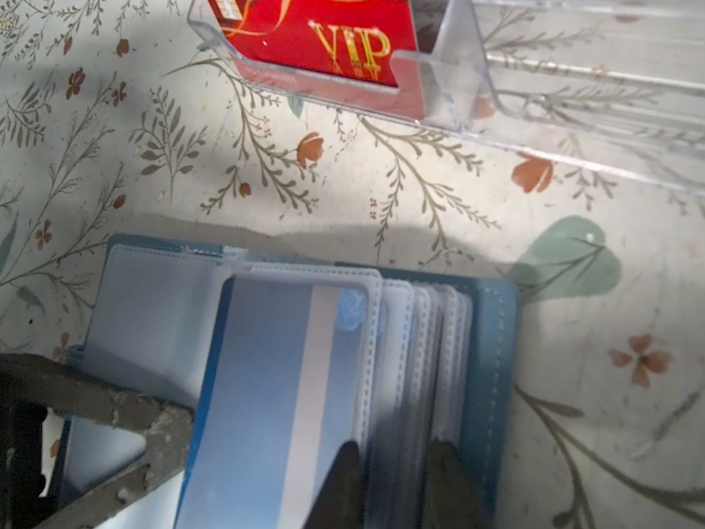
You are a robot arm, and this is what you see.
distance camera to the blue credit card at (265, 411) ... 105 millimetres
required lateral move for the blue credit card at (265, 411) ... left
